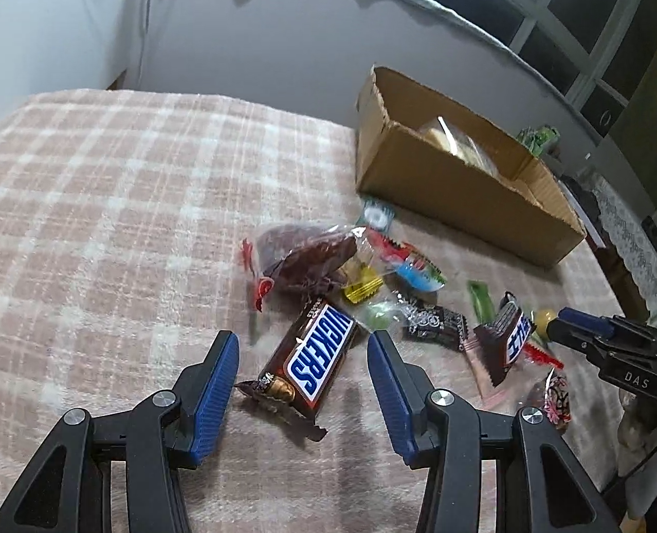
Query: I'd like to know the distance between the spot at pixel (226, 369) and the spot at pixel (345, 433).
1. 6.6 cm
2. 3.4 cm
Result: 1. 6.6 cm
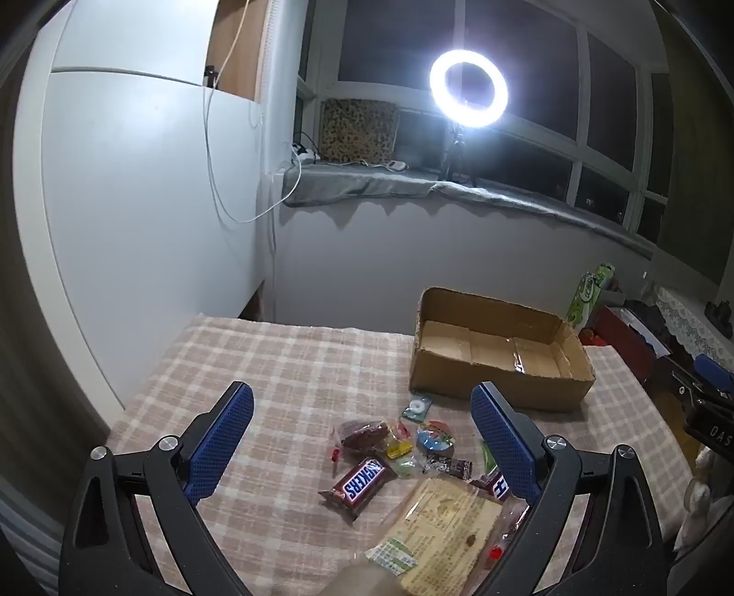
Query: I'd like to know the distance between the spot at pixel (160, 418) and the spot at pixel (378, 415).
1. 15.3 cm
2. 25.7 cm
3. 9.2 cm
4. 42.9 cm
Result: 2. 25.7 cm
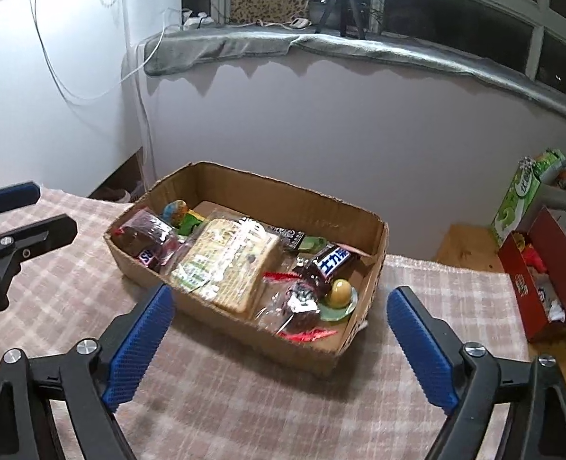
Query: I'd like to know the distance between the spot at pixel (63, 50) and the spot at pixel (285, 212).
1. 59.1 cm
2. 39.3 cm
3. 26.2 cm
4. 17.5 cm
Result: 1. 59.1 cm
